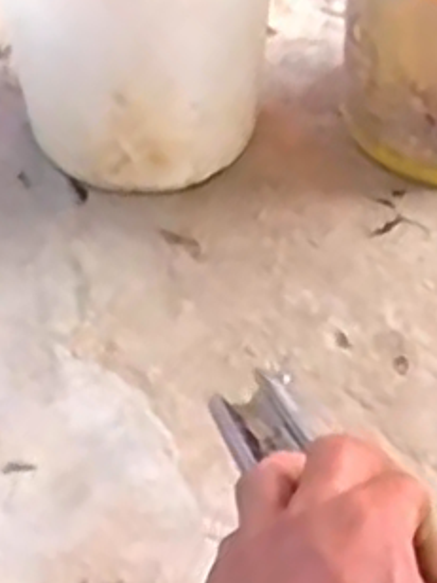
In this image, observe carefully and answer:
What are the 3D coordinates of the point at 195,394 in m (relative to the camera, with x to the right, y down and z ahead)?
(-0.021, 0.098, 1.041)

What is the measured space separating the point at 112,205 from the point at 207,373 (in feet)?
0.866

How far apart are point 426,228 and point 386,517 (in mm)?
862

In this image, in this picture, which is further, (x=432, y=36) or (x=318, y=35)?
(x=318, y=35)

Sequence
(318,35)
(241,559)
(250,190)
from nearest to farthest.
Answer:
(241,559), (250,190), (318,35)

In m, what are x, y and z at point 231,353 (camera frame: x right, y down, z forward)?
(0.014, 0.063, 1.117)

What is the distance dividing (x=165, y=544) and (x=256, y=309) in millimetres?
282

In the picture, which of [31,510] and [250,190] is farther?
[250,190]

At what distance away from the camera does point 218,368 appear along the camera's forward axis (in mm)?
1077

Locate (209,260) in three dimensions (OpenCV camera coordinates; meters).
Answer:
(-0.010, -0.034, 1.188)

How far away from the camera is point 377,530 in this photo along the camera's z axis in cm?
38.3

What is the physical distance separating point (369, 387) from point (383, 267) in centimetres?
16.3

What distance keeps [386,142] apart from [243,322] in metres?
0.290

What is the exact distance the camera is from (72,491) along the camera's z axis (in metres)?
1.016

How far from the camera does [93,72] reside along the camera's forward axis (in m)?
1.103

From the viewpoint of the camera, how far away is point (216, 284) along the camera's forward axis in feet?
3.820

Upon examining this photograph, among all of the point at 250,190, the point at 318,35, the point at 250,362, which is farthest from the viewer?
the point at 318,35

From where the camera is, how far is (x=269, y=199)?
1251 millimetres

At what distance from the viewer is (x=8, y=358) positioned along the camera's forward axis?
1098 mm

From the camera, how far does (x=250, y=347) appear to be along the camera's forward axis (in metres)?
1.124

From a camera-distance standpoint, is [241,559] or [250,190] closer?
[241,559]

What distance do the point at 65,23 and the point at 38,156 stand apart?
230 mm

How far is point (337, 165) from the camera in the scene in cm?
129.0
